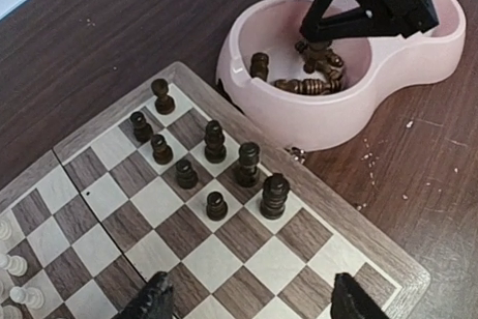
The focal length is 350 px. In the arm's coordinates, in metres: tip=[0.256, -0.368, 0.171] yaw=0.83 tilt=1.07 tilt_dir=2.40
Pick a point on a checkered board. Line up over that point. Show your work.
Checkered board: at (100, 215)
Spot straight below the gripper: (252, 315)
Offset right in the image ≈ -0.113 m
Offset up in the image ≈ 0.064 m
Image right, in the arm's axes = (cos(yaw), sin(yaw)) = (cos(0.83), sin(0.83)) = (0.675, 0.738)
Image up, in the arm's axes = (-sin(yaw), cos(yaw)) = (-0.738, 0.675)
Move = offset right × image right + offset up × image up = -0.113 × (0.675, 0.738) + 0.064 × (-0.738, 0.675) = (-0.124, -0.040) m
New position = tip + move = (0.256, -0.368) + (-0.124, -0.040) = (0.132, -0.408) m
Distance to move = √((-0.124)² + (-0.040)²) = 0.130 m
Lined up to begin with (within 0.02 m)? 0.130 ≥ 0.02, so no
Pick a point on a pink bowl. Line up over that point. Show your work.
Pink bowl: at (383, 65)
Spot straight below the gripper: (252, 315)
Offset right in the image ≈ 0.115 m
Offset up in the image ≈ 0.193 m
Image right, in the arm's axes = (cos(yaw), sin(yaw)) = (cos(0.83), sin(0.83)) = (0.675, 0.738)
Image up, in the arm's axes = (-sin(yaw), cos(yaw)) = (-0.738, 0.675)
Move = offset right × image right + offset up × image up = 0.115 × (0.675, 0.738) + 0.193 × (-0.738, 0.675) = (-0.065, 0.215) m
New position = tip + move = (0.256, -0.368) + (-0.065, 0.215) = (0.191, -0.153) m
Distance to move = √((-0.065)² + 0.215²) = 0.225 m
Lined up to begin with (within 0.02 m)? 0.225 ≥ 0.02, so no
